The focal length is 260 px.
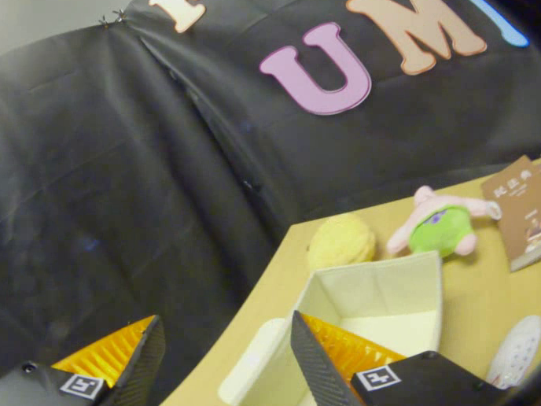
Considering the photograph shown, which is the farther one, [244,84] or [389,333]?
[244,84]

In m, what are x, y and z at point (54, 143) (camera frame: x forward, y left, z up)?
(0.534, 0.607, 0.215)

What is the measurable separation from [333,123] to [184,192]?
554 mm

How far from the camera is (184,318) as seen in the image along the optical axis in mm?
670

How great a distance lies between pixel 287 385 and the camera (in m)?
0.26

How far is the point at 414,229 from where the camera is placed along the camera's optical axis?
0.45 meters

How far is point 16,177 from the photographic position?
43.4cm

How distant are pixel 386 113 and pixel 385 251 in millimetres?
473

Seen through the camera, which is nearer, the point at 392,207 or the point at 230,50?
the point at 392,207

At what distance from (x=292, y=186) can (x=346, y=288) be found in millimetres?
656

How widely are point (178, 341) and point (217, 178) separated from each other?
63.5 cm

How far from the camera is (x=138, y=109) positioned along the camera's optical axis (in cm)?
74.0

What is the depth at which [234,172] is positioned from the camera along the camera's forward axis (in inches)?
38.31

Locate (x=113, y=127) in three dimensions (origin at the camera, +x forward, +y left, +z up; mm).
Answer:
(681, 486, 288)

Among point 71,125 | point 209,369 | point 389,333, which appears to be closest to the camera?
point 389,333

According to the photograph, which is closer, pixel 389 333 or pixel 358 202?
pixel 389 333

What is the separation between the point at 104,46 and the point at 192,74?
42.7cm

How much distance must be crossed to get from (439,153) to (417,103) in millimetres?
186

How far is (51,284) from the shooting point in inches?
17.38

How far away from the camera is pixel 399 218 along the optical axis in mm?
617

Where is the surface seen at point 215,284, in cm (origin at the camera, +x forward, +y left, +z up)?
(78.0, 17.3, -30.1)

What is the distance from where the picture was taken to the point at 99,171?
2.035ft

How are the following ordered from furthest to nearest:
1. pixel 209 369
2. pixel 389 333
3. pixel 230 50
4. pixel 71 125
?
1. pixel 230 50
2. pixel 71 125
3. pixel 209 369
4. pixel 389 333
